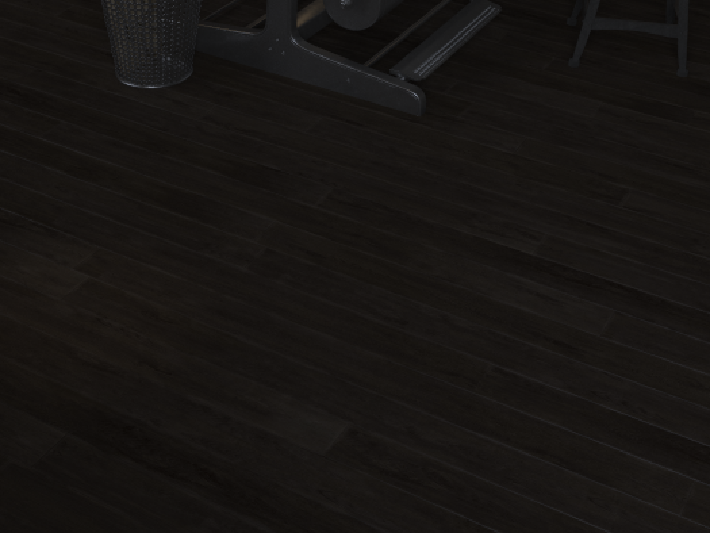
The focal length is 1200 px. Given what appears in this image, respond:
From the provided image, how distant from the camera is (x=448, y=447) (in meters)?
2.41

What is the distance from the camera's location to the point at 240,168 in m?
3.22

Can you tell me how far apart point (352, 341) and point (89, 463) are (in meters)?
0.65

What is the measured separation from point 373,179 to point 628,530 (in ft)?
4.19

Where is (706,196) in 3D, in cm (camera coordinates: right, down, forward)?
(93, -19, 325)

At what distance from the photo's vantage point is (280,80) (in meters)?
3.65

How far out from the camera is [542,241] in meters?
3.02

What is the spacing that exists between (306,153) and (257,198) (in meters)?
0.27

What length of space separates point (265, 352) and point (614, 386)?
29.4 inches

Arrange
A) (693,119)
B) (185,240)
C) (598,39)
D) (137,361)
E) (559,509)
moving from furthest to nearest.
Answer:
(598,39)
(693,119)
(185,240)
(137,361)
(559,509)

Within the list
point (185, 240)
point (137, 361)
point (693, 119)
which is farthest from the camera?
point (693, 119)

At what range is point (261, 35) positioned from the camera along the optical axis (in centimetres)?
364

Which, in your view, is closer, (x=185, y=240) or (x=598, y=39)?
(x=185, y=240)

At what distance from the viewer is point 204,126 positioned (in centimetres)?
340

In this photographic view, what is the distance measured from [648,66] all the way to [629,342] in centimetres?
146

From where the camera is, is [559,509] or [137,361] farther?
[137,361]

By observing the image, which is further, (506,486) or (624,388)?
(624,388)

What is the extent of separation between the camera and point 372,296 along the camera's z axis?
2.79 metres

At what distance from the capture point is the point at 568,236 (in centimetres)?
305

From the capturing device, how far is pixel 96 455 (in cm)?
232

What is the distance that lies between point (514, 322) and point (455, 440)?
42cm

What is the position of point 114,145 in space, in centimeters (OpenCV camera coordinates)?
(-67, -34, 328)

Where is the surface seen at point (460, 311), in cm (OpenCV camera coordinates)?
(24, 10, 277)
